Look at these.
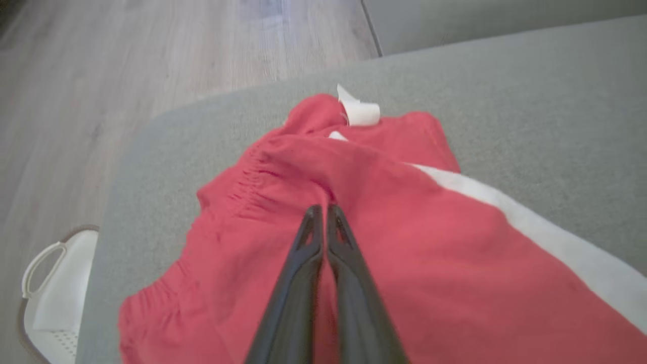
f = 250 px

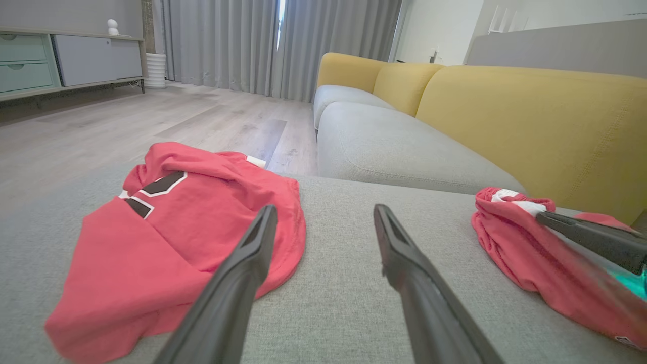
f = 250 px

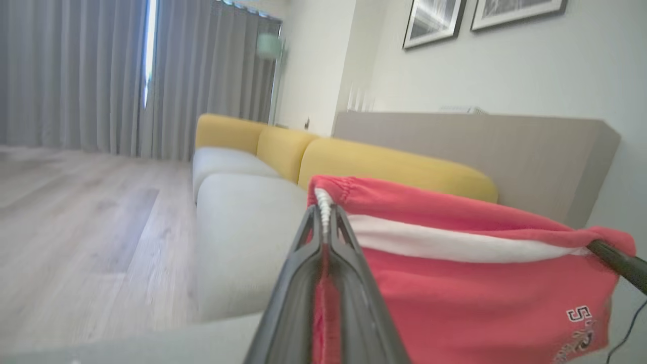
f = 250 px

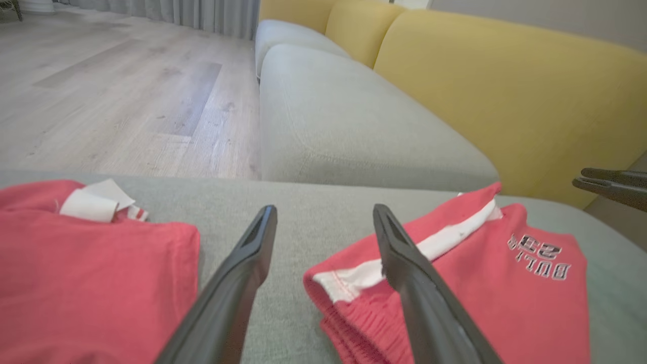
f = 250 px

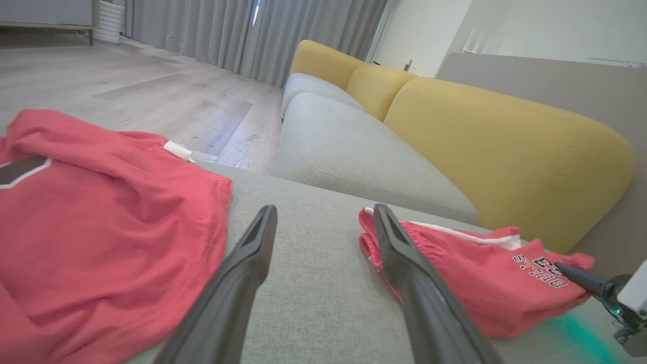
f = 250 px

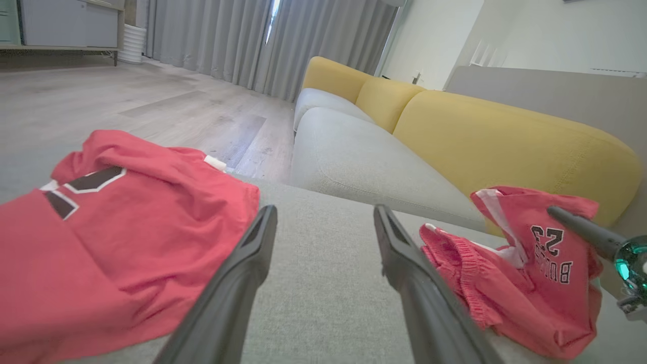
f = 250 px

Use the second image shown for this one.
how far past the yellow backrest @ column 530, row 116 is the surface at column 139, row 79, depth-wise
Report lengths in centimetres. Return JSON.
{"result_cm": 152}
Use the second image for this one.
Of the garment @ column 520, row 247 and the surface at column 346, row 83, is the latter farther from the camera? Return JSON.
{"result": true}
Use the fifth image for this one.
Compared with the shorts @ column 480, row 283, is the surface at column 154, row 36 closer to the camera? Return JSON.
{"result": false}
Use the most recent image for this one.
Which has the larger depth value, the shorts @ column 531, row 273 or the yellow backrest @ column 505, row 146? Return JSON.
{"result": "yellow backrest"}
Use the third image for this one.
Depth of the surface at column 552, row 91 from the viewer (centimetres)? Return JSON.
{"result_cm": 98}
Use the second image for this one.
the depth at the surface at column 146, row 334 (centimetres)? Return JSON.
{"result_cm": 15}
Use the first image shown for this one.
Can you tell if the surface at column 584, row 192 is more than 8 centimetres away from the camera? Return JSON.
{"result": true}
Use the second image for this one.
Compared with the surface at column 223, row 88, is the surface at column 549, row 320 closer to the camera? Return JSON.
{"result": true}
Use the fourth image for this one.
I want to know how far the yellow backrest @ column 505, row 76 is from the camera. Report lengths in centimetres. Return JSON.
{"result_cm": 67}
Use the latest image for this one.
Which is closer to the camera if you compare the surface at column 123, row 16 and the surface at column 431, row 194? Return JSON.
{"result": "surface at column 431, row 194"}
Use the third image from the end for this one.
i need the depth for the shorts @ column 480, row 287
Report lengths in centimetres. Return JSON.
{"result_cm": 19}
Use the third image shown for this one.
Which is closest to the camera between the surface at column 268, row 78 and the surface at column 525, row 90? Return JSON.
{"result": "surface at column 525, row 90"}
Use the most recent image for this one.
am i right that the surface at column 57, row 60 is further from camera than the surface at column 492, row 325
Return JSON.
{"result": true}
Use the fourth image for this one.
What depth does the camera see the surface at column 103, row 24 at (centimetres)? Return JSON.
{"result_cm": 200}
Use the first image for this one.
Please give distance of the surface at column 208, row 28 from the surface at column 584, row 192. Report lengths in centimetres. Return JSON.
{"result_cm": 129}
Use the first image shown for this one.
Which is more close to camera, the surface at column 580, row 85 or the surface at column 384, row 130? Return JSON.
{"result": "surface at column 384, row 130"}
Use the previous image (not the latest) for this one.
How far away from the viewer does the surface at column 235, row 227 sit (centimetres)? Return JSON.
{"result_cm": 24}
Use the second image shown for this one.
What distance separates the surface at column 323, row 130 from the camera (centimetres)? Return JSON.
{"result_cm": 123}
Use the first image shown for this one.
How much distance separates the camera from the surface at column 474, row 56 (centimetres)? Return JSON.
{"result_cm": 26}
